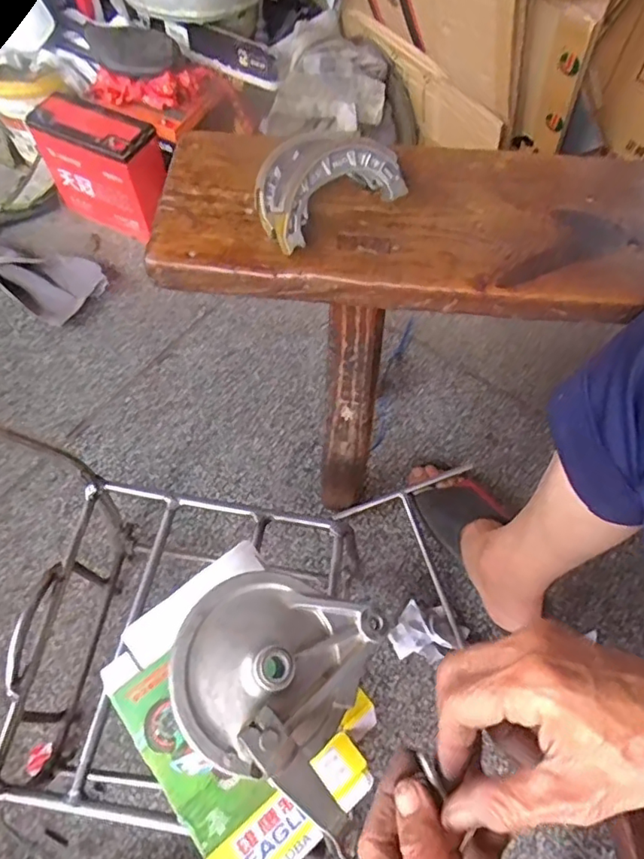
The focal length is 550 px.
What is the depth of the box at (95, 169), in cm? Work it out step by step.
Opposite edges: (26, 123), (166, 175)
Physical size ≈ 23.8 cm
Size in the image = √((166 − 26)² + (175 − 123)²) = 149 px
Distance from the camera = focal length × physical size / size in the image = 550 × 23.8 / 149 = 87.9 cm
